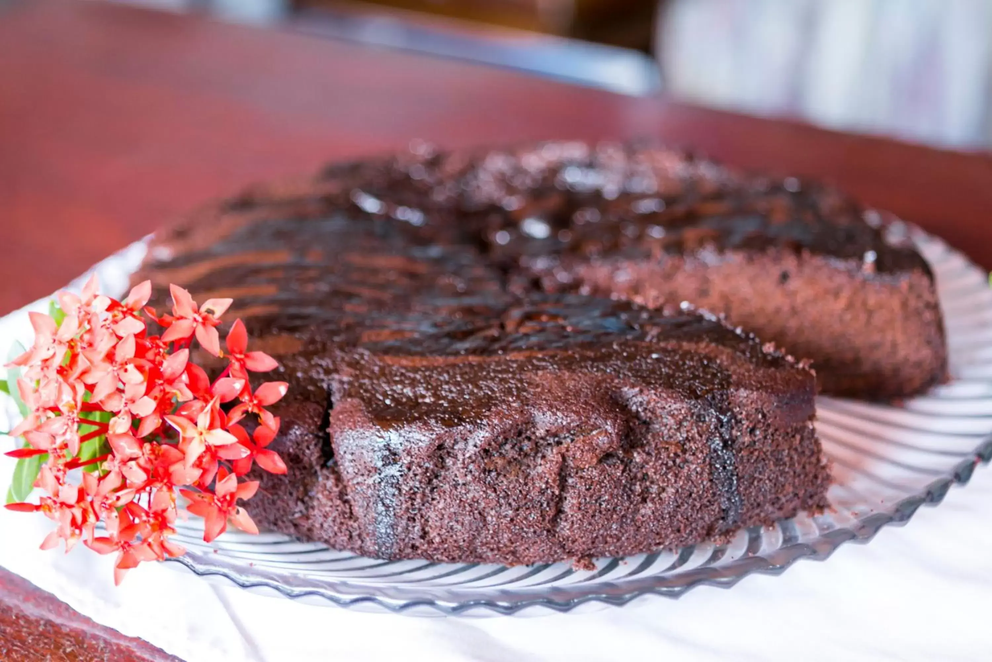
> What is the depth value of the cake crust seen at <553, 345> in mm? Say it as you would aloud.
four hundred twenty-two millimetres
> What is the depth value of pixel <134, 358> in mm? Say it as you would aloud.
three hundred seventy-four millimetres
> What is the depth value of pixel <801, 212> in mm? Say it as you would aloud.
five hundred seven millimetres
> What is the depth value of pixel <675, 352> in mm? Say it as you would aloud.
four hundred twenty millimetres
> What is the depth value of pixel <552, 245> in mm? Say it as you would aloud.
five hundred seven millimetres
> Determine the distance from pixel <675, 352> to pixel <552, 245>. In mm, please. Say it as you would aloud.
ninety-nine millimetres
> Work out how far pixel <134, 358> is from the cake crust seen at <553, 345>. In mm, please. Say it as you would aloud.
one hundred fifteen millimetres
